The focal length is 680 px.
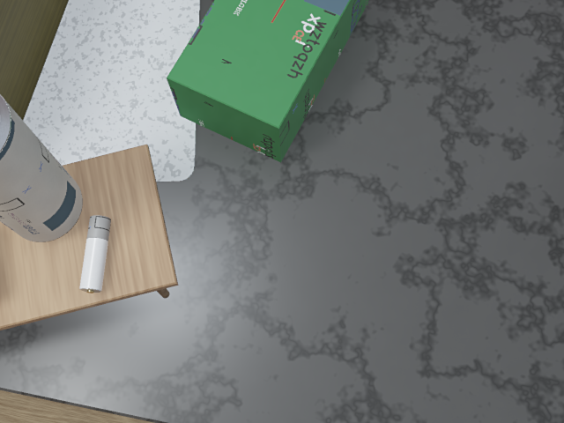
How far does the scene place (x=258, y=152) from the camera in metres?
0.545

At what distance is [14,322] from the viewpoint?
0.443m

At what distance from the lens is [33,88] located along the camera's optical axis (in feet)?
1.854

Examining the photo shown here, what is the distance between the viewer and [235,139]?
544mm

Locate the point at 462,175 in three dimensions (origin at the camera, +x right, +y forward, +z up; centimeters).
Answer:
(14.0, 53.9, 2.8)

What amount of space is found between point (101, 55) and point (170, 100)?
0.250 ft

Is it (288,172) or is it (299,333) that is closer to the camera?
(299,333)

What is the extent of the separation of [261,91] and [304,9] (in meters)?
0.075

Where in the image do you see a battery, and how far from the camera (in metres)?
(95, 254), 0.442 metres

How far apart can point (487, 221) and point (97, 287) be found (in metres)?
0.293

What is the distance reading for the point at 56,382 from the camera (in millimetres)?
494

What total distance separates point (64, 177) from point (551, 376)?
0.361 meters

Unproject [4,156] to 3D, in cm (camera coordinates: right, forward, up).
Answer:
(-14.3, 34.6, 2.9)

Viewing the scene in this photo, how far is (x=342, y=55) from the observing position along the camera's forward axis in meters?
0.575

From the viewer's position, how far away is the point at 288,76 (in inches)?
19.46

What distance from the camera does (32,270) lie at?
0.454 m
